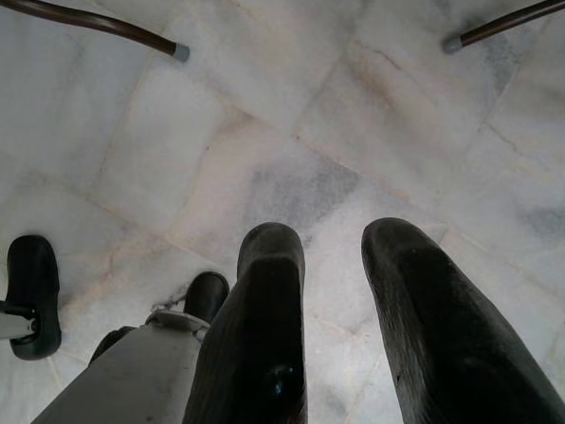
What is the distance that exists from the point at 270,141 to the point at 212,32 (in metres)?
0.206

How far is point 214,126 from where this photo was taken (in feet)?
2.101

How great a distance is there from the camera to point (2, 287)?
63.0 centimetres

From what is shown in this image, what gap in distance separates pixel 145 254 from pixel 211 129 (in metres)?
0.238

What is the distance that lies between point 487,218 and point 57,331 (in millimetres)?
759

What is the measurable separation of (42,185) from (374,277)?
680mm

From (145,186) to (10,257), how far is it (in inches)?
9.36

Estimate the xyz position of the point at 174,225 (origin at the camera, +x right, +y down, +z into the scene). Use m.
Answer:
(-0.181, 0.023, 0.639)

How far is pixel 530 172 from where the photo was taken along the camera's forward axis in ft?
2.242

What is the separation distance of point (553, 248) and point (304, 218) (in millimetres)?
457

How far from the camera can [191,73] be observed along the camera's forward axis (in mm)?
637

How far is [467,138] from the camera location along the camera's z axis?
26.56 inches

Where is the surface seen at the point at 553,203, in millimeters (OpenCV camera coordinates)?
(486, -15, 680)

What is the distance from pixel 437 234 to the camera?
66.8 centimetres

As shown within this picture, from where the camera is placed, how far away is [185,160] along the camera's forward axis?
25.11 inches

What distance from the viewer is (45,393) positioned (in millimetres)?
636

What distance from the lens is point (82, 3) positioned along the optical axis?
0.620 meters

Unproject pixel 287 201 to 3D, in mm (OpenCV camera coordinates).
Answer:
(9, -17, 651)
